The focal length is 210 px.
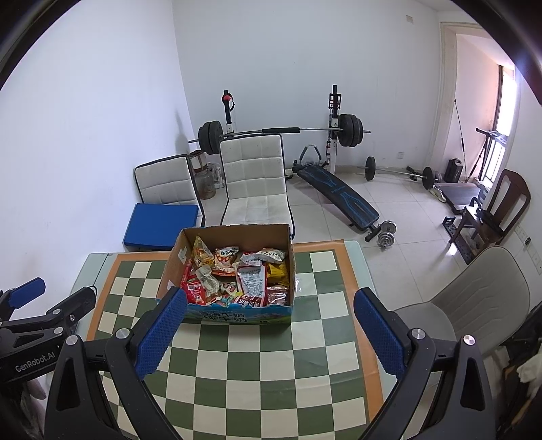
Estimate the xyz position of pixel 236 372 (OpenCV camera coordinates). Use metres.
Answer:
(-0.086, 0.367, 0.439)

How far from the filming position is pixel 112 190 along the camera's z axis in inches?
38.64

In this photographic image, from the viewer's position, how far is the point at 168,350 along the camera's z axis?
47.5cm

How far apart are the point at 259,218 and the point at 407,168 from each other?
251.3cm

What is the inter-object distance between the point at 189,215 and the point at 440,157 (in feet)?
10.793

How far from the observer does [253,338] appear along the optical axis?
508mm

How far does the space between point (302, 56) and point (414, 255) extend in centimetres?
222.3

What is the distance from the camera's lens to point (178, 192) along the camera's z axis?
130.1 centimetres

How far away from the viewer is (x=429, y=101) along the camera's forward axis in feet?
5.756

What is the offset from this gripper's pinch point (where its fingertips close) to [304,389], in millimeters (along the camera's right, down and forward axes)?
(81, 356, 268)

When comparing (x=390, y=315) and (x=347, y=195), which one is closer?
(x=390, y=315)

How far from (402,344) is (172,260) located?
634mm

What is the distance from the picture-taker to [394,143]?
2.273 m

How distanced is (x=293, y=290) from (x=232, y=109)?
208.9cm

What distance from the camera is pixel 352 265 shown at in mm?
654

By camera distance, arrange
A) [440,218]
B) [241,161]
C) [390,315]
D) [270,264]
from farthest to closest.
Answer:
[440,218]
[241,161]
[270,264]
[390,315]

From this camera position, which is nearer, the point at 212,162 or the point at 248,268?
the point at 248,268

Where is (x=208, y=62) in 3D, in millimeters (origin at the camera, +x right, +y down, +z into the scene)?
(-632, -1696, 1563)

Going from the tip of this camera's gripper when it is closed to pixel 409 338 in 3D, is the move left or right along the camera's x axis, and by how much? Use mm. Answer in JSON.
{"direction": "right", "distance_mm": 60}

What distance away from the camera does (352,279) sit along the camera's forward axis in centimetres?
61.5

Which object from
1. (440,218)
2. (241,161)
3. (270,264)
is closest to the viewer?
(270,264)

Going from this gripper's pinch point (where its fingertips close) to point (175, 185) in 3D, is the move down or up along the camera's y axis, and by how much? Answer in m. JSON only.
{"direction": "up", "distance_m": 0.326}

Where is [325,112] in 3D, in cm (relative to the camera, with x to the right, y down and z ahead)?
(61.0, -130.3, 203.4)

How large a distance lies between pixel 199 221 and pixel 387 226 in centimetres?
157.1

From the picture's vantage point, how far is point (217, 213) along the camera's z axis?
2.177 meters

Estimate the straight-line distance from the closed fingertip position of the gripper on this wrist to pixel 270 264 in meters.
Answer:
0.493

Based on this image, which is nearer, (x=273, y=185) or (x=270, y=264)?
(x=270, y=264)
